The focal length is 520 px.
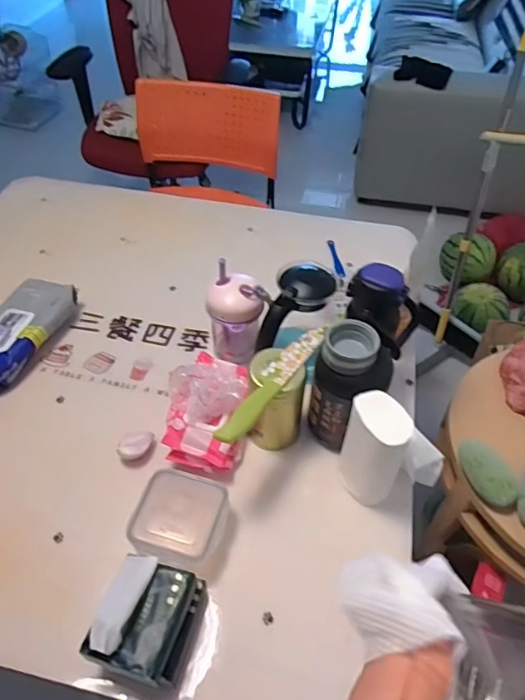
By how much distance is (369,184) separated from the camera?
2379mm

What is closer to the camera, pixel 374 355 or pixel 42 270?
pixel 374 355

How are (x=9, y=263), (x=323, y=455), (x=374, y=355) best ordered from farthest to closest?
1. (x=9, y=263)
2. (x=323, y=455)
3. (x=374, y=355)

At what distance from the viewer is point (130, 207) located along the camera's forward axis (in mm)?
1213

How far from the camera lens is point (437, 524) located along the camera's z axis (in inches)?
46.18

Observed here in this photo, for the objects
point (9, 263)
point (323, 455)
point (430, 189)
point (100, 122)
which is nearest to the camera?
point (323, 455)

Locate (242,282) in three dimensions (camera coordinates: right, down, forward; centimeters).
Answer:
(-3.2, -11.2, 85.0)

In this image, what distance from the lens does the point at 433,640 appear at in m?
0.270

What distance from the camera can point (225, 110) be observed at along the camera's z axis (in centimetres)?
163.3

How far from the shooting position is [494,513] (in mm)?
1022

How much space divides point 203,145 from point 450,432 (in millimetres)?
1194

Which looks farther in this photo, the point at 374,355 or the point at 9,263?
the point at 9,263

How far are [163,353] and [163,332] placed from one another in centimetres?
5.7

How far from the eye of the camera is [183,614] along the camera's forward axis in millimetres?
581

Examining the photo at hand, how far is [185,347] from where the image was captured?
0.939 m

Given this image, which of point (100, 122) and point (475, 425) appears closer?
point (475, 425)

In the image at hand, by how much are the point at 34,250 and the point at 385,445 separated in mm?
900

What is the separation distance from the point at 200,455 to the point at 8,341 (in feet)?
1.362

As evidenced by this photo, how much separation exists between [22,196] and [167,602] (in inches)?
37.39

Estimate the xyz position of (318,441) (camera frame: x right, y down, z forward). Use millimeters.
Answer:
(88, 142, 805)

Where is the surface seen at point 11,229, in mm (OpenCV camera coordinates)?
(-551, -265, 1131)

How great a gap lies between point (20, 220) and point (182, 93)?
78.2 centimetres

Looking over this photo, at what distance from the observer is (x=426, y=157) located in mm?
2237
